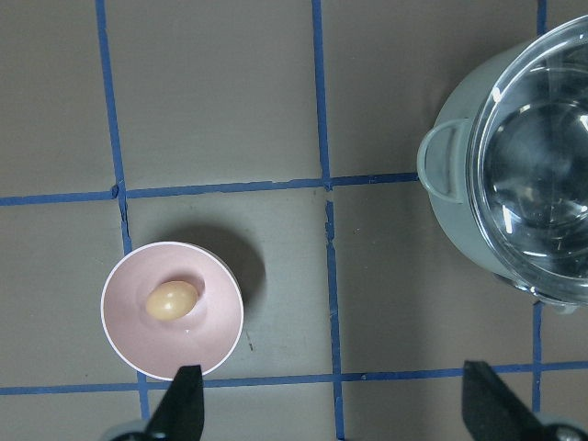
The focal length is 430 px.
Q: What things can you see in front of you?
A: A pink bowl, a rounded yellowish object, a pale grey-green pot with a clear lid, blue tape lines
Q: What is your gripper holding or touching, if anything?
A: Nothing appears to be held or touched by the gripper.
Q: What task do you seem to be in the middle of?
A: It looks like a tabletop task of moving a small yellowish item between a bowl and a pot, though the exact goal isn't clear.
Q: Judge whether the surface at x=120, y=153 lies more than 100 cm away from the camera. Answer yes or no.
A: No.
